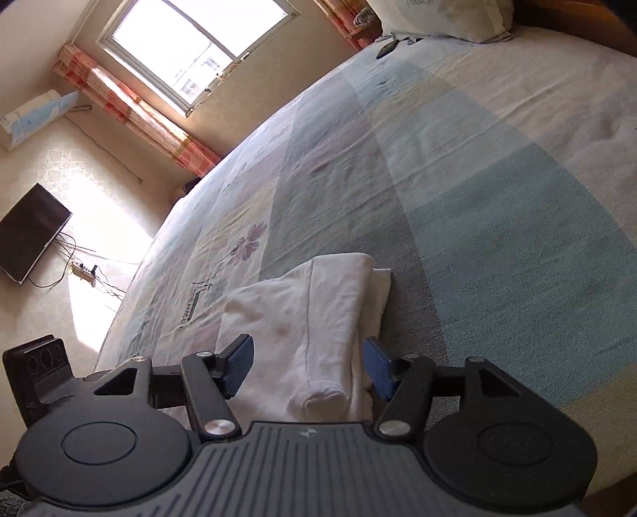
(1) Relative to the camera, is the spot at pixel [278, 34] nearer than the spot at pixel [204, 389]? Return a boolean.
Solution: false
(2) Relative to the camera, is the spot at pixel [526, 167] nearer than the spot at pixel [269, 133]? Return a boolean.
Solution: true
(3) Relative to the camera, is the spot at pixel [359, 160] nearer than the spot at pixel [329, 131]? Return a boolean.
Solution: true
